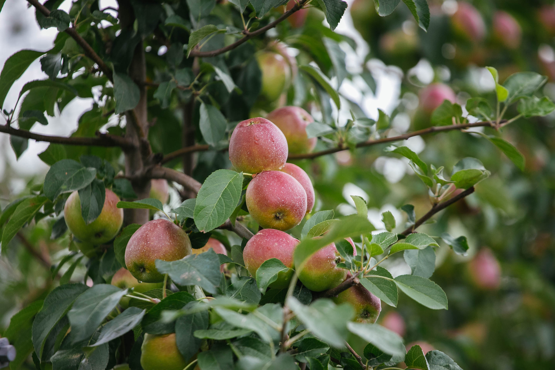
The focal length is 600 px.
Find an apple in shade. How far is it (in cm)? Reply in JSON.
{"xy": [155, 248], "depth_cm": 63.1}
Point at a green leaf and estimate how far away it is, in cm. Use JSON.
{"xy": [54, 312], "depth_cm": 67.6}
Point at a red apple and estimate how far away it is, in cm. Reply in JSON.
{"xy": [257, 146], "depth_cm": 66.0}
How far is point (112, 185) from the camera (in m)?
0.763
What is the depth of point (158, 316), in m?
0.583
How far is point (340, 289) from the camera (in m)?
0.619
